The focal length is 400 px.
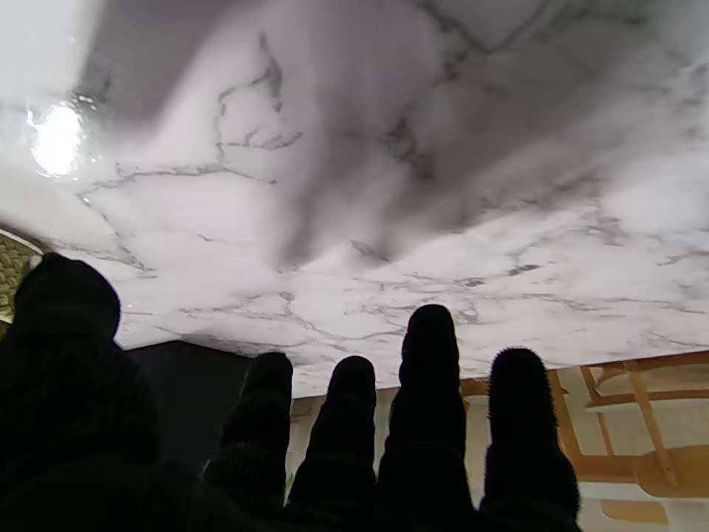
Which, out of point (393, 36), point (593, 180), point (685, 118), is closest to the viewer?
point (393, 36)

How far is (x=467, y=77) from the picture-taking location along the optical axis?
0.097 meters

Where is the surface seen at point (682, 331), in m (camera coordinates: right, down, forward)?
(0.234, 0.047, 0.305)

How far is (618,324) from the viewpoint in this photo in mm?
288

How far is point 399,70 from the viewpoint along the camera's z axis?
94mm

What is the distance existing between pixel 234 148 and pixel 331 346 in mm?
244

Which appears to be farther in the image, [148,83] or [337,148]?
[337,148]

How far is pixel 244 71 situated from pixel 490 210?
0.096 meters

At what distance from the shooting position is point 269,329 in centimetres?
29.0

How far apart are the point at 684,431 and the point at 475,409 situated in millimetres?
249

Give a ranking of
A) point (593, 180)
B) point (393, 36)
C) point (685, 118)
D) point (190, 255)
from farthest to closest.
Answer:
point (190, 255)
point (593, 180)
point (685, 118)
point (393, 36)

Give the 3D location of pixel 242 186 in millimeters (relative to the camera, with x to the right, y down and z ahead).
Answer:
(-37, -26, 132)

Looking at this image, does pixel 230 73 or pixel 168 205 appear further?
pixel 168 205

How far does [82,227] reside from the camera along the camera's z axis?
0.151 m

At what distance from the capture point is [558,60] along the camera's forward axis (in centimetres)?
9.4

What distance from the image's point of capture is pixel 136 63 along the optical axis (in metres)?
0.088

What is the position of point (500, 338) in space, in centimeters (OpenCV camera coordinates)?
(11.2, 5.6, 32.0)

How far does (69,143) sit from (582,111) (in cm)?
13.8

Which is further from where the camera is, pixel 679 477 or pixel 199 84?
pixel 679 477

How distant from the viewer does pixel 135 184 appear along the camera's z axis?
5.02 inches

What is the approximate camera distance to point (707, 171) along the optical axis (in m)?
0.133

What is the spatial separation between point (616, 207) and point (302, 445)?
80.2cm

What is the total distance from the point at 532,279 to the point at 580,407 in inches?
17.83
